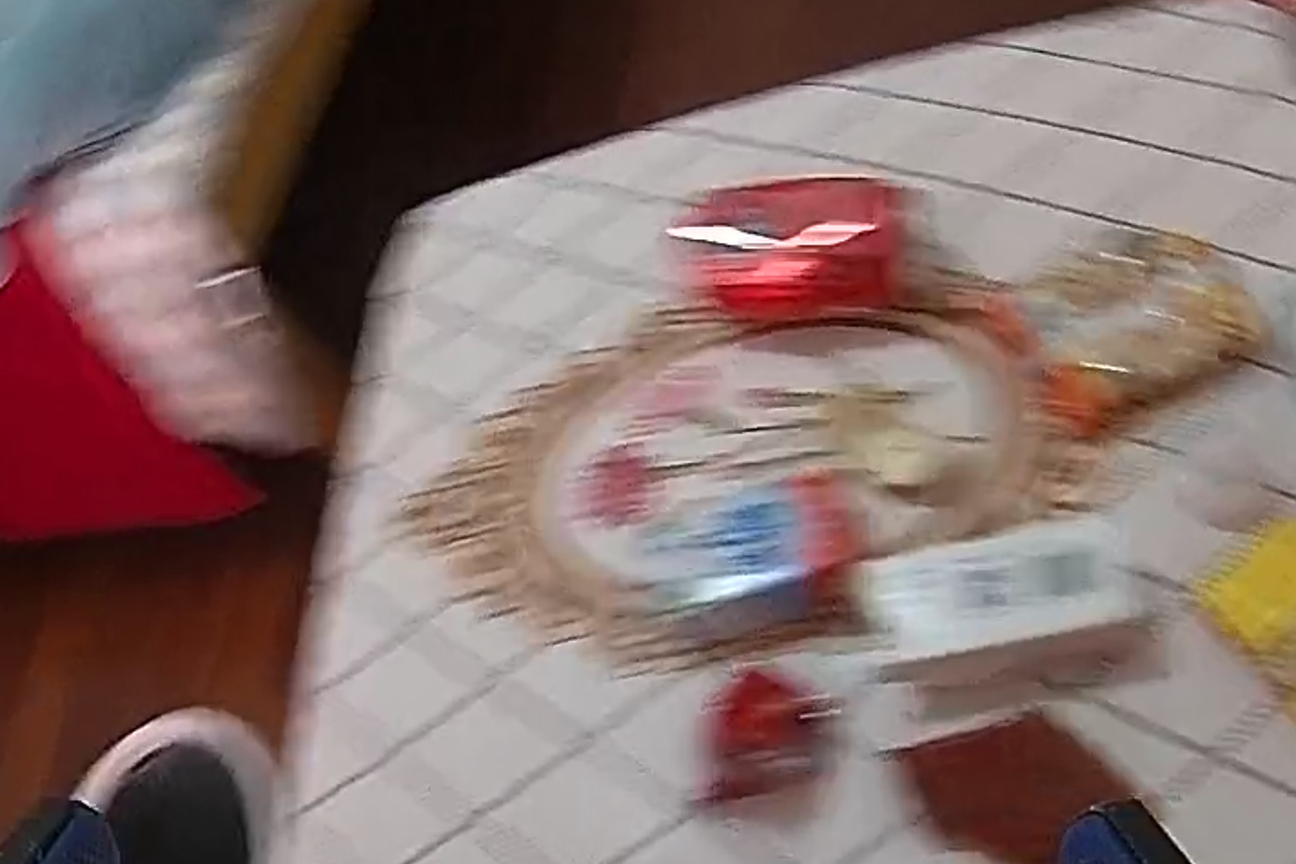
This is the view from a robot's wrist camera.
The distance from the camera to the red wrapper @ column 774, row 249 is 499 mm.
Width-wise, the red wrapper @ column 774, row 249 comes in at 67 mm.
